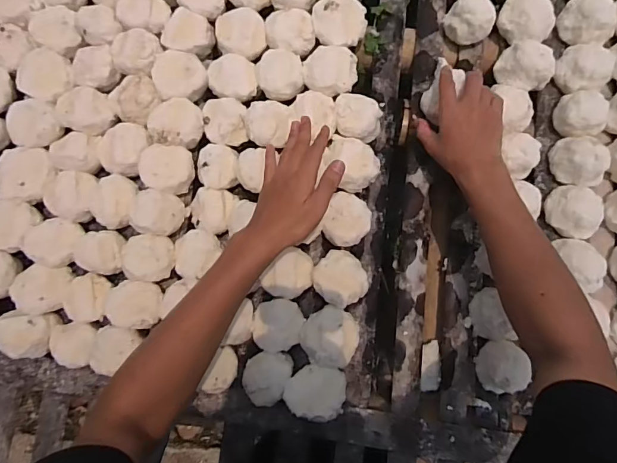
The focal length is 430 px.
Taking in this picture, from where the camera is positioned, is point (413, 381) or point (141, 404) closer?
point (141, 404)

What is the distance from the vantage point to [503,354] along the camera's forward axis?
54.7cm

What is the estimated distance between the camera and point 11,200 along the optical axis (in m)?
0.603

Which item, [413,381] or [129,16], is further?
[129,16]

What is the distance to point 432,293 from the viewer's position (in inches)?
25.08

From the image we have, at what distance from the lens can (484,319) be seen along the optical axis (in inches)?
22.25

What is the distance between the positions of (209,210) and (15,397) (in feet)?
1.214

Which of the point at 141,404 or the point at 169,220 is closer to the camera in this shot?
the point at 141,404

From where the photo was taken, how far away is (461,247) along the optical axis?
620 millimetres

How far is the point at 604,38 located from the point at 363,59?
0.345m

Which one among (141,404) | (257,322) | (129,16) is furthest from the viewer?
(129,16)

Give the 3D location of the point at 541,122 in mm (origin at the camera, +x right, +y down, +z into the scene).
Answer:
(346, -162, 641)

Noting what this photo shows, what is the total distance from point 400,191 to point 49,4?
0.595 m

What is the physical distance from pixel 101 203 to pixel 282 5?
0.387 metres

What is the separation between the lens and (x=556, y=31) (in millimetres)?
648

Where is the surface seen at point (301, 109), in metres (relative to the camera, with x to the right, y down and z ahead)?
(-0.009, -0.175, 0.617)

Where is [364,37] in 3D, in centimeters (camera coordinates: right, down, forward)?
(8.7, -30.2, 67.4)

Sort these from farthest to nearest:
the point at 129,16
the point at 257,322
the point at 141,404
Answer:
the point at 129,16 → the point at 257,322 → the point at 141,404

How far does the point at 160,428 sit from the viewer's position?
1.375 feet

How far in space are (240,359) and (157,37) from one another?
0.482 metres

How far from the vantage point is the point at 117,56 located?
63.1 cm

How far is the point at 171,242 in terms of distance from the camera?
616 millimetres

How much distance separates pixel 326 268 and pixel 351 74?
280 mm
